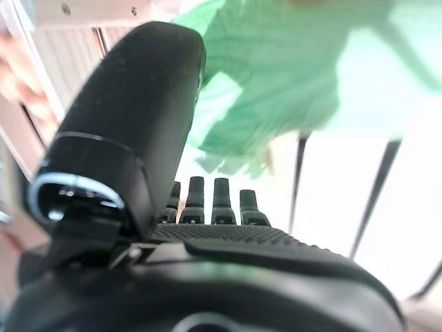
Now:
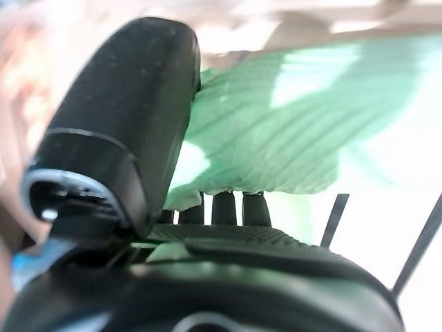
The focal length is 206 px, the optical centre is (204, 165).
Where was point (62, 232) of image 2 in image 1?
on the gripper
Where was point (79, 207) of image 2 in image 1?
on the gripper
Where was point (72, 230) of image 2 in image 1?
on the gripper
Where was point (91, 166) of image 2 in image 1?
on the gripper
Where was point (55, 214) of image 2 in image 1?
on the gripper
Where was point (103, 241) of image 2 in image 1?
on the gripper
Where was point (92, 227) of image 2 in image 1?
on the gripper
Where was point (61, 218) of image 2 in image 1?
on the gripper
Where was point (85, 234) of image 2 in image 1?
on the gripper
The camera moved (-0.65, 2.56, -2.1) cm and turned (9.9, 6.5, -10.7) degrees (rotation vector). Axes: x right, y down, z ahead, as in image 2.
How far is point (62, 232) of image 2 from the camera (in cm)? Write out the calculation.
Match in image 1: it moves with the camera, so can't triangulate
Depth ~ 4.6 cm
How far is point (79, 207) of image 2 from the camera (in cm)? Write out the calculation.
Match in image 1: it moves with the camera, so can't triangulate
Depth ~ 4.8 cm
